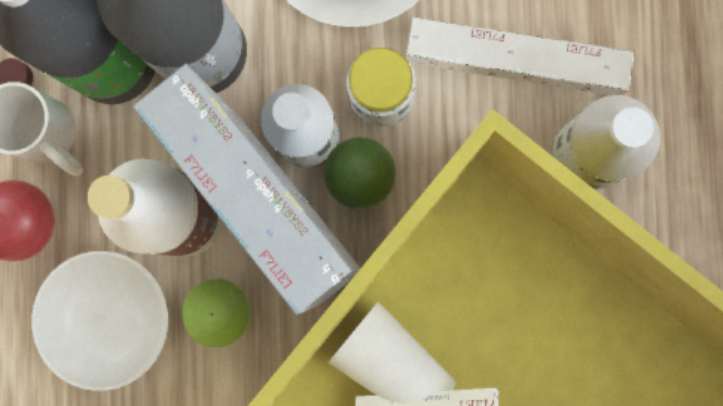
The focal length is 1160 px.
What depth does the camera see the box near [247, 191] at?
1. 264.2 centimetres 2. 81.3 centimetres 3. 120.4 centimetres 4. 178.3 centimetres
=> 2
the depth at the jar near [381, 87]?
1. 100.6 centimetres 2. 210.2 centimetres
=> 1
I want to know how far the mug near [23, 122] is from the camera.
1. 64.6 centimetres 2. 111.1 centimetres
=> 2
